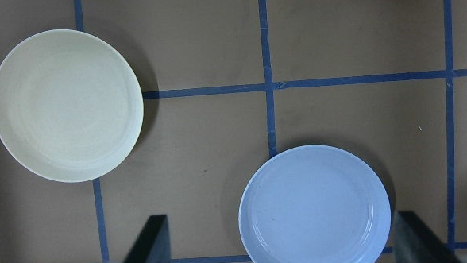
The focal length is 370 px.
| TCP lateral offset to the blue plate at (315, 210) (centimetres) | 7.5 to the right |
| gripper move toward the cream plate at (68, 104) (centimetres) | 26.2 to the left, 0.5 up and 34.2 forward |
| depth at the blue plate at (315, 210) (centimetres) | 51.0 |
